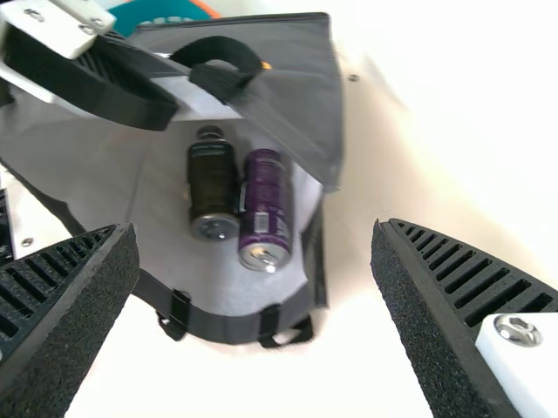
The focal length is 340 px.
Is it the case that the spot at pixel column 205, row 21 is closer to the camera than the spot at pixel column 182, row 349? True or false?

False.

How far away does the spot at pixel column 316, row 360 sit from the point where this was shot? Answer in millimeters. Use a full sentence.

Along the camera's viewing axis, the spot at pixel column 316, row 360 is 354 mm out.

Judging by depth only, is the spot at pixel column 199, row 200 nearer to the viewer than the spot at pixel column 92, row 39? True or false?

False.

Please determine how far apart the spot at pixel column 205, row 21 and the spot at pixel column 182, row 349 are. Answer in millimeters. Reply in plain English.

Straight-line distance, the spot at pixel column 205, row 21 to the spot at pixel column 182, row 349: 411 mm.

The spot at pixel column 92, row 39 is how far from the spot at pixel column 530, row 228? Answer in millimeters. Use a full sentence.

The distance from the spot at pixel column 530, row 228 to the spot at pixel column 92, row 39 is 466 mm.

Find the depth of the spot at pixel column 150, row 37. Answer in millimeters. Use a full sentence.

From the viewpoint of this photo, the spot at pixel column 150, row 37 is 439 mm away.

